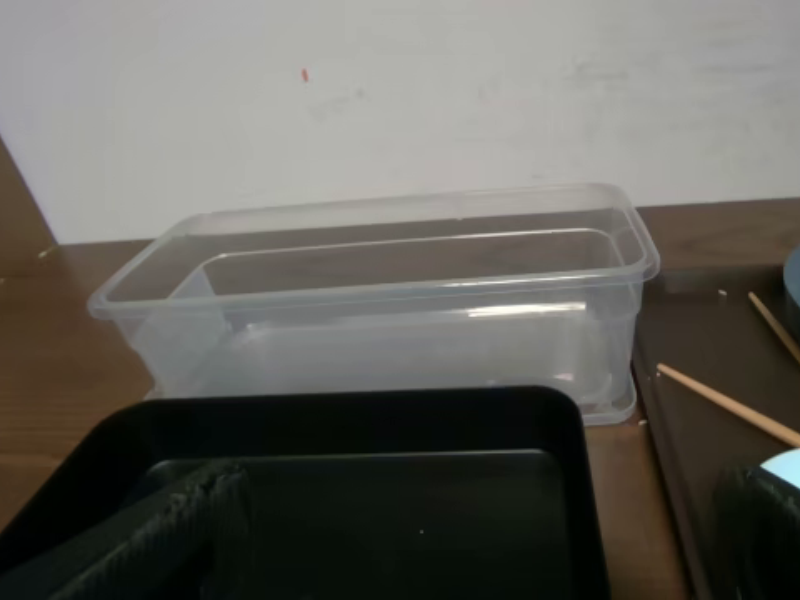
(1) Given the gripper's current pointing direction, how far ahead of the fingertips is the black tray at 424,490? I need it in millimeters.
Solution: 147mm
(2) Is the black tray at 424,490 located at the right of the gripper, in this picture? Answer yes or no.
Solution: no
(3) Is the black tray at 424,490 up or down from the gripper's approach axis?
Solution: down
